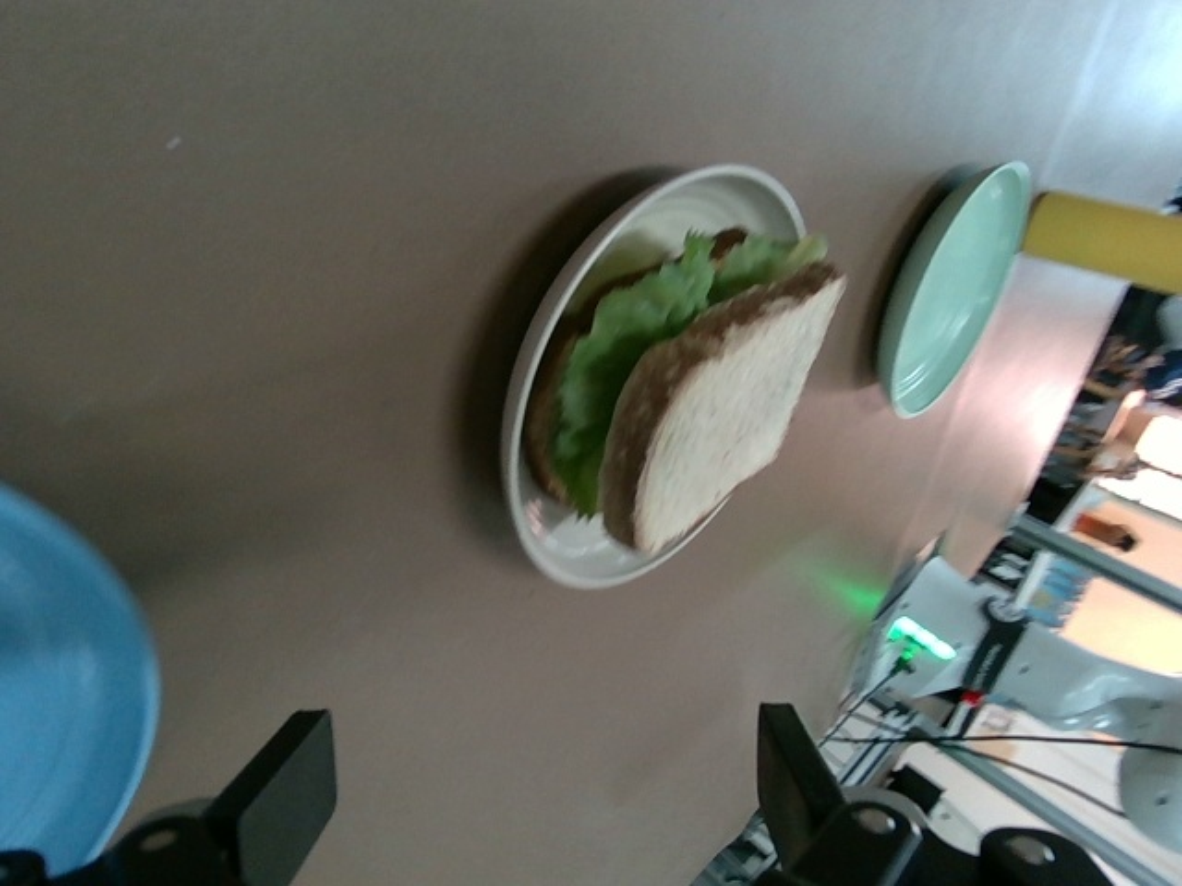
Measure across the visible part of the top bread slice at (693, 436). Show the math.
Real span ≈ 11.3 cm
Edge pixels: (648, 551), (753, 289)
Span in the image = √((753 - 648)² + (551 - 289)²) = 282 px
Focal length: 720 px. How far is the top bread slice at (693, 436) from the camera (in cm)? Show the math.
Distance from the camera = focal length · real span / span in the image = 720 · 11.3 / 282 = 28.9 cm
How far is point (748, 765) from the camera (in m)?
0.81
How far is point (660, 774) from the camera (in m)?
0.60
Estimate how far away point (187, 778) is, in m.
0.25
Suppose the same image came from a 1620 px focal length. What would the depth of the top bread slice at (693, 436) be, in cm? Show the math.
Distance from the camera = focal length · real span / span in the image = 1620 · 11.3 / 282 = 64.9 cm
